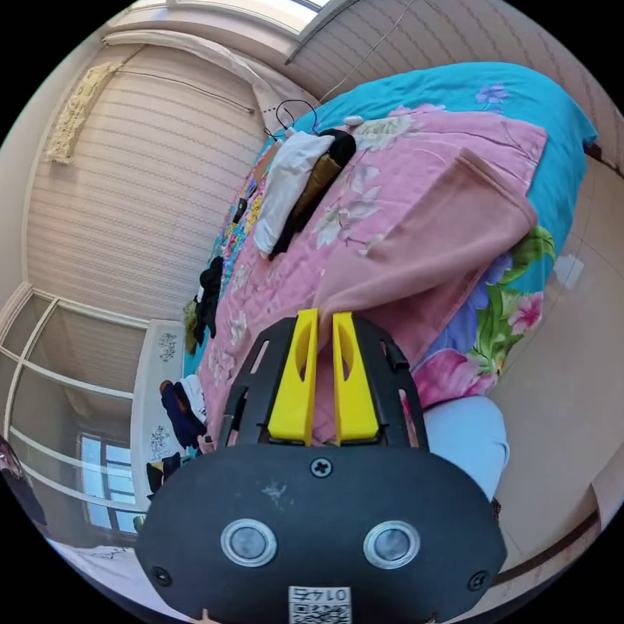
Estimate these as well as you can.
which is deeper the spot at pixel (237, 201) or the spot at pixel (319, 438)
the spot at pixel (237, 201)

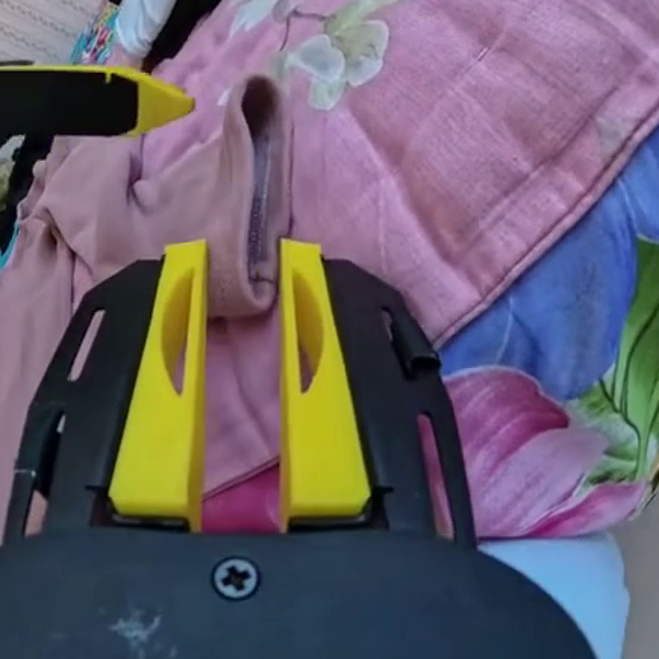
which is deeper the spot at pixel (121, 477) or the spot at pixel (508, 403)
the spot at pixel (508, 403)

